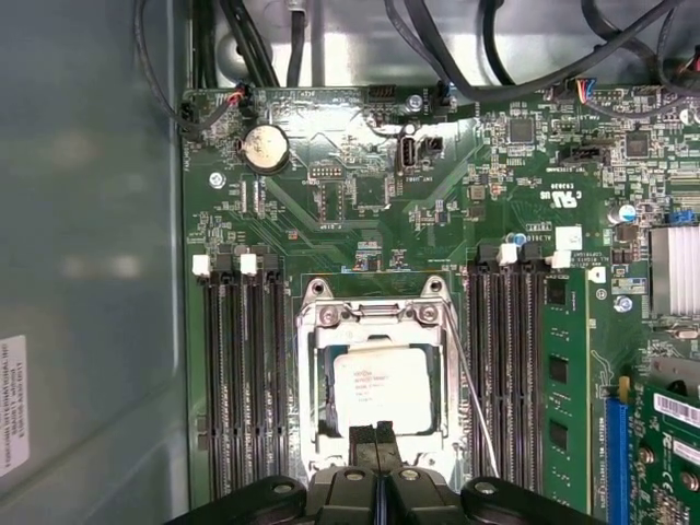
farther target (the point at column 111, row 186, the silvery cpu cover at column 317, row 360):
silvery cpu cover at column 317, row 360
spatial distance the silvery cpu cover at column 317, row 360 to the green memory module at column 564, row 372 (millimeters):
110
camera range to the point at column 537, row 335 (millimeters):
203
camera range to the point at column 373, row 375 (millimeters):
198
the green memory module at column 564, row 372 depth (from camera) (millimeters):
188
